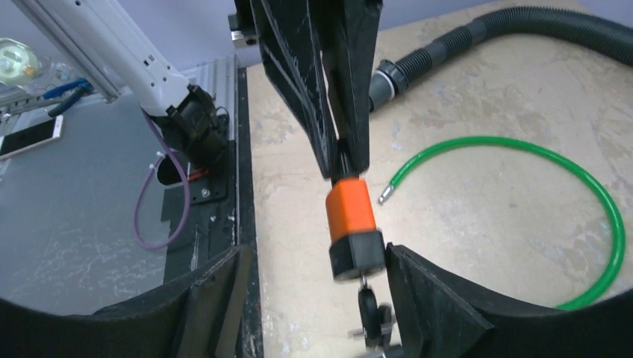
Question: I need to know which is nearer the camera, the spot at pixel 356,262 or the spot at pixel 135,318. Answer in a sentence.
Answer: The spot at pixel 135,318 sits closer.

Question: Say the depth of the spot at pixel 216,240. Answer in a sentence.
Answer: The camera is 0.502 m from the spot at pixel 216,240.

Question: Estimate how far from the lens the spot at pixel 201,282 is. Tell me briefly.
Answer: Roughly 0.093 m.

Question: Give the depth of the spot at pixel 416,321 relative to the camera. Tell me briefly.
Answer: 0.107 m, roughly.

